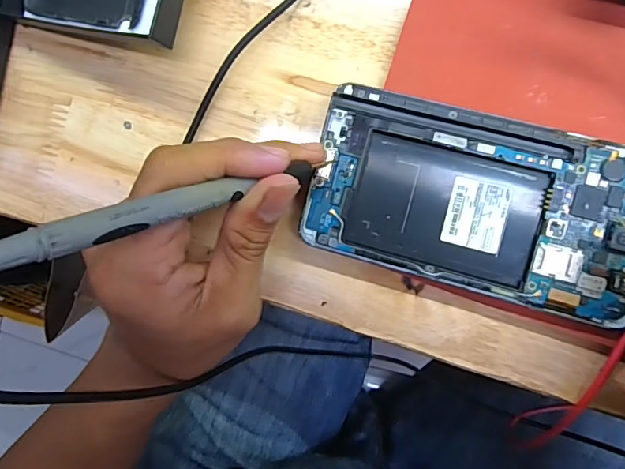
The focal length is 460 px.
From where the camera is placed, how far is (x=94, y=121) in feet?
0.76

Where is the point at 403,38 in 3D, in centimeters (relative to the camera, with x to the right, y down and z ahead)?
(4.2, -9.1, 20.4)

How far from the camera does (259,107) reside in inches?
8.74

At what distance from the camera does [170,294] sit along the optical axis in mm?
166

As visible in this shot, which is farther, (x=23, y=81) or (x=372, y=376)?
(x=372, y=376)

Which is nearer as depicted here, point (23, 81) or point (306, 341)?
point (23, 81)

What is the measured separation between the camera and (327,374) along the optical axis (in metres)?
0.39

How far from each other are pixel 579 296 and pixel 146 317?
0.18 meters

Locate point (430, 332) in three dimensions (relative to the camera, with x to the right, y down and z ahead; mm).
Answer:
(56, 46, 230)

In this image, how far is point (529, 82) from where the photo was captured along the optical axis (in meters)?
0.20

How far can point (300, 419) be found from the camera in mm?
394

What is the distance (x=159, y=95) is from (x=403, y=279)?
0.15m

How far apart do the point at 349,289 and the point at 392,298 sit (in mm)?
21

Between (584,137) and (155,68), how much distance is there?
20.4 centimetres

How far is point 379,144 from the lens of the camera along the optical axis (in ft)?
0.69

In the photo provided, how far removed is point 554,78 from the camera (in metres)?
0.20

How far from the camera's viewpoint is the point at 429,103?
0.662 ft

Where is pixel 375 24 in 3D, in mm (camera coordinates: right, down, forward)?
(30, -101, 211)

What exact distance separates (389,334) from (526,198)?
0.295 feet

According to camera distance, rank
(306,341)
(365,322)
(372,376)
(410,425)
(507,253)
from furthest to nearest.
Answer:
(372,376) → (410,425) → (306,341) → (365,322) → (507,253)

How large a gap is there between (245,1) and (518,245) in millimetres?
174

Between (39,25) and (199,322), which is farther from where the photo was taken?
(39,25)

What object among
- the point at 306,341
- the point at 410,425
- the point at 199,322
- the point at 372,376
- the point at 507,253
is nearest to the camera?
the point at 199,322
